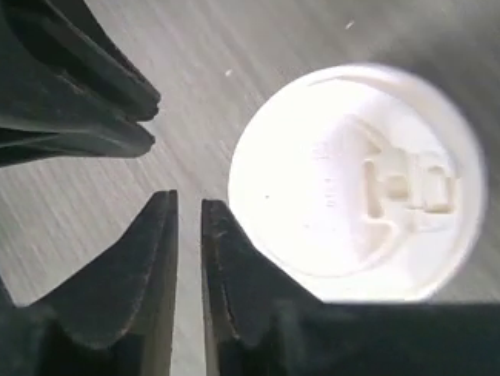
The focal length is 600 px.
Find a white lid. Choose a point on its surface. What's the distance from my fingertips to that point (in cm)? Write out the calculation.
Where the fingertips would meet: at (186, 212), depth ≈ 14.9 cm
White lid: at (357, 171), depth ≈ 20.5 cm
Ahead = object depth - fingertip depth = 20.5 - 14.9 = 5.6 cm
Right of the fingertips ≈ 5.7 cm
Down from the fingertips ≈ -0.7 cm
Straight-line distance = sqrt(ahead^2 + right^2 + down^2) = sqrt(5.6^2 + 5.7^2 + (-0.7)^2) = 8.0 cm
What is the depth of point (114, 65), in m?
0.17
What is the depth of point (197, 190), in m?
0.36
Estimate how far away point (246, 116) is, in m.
0.34
